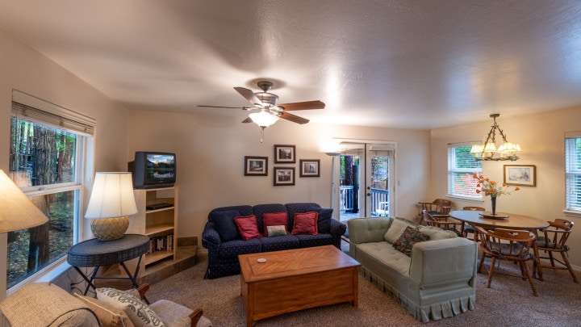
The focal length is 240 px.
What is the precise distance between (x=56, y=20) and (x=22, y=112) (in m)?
0.85

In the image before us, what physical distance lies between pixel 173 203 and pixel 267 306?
226cm

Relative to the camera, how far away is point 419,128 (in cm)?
557

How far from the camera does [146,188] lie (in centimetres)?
327

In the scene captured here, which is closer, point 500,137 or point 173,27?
point 173,27

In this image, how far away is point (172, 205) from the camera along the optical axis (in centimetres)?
361

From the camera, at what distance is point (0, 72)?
1.60 metres

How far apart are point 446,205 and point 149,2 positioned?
235 inches

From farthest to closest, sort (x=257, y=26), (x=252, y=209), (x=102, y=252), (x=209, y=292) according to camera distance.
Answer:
1. (x=252, y=209)
2. (x=209, y=292)
3. (x=102, y=252)
4. (x=257, y=26)

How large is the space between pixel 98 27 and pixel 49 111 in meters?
1.08

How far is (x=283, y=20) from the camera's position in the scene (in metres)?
1.50

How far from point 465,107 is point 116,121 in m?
5.23

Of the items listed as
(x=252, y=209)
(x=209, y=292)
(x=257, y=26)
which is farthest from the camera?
(x=252, y=209)

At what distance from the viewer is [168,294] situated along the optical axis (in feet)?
9.45

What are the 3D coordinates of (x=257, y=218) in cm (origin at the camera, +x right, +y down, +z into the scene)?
(-56, 95, 410)

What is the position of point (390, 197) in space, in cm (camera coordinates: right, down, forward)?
(233, 79, 555)

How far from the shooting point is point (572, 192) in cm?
361

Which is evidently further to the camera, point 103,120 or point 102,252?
point 103,120

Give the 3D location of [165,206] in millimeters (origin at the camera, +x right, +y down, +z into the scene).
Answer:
(-1838, 630, 3494)

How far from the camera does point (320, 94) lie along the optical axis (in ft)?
9.83

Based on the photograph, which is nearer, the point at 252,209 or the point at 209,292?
the point at 209,292

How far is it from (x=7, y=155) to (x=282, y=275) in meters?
2.37

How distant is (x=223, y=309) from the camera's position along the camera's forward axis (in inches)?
101
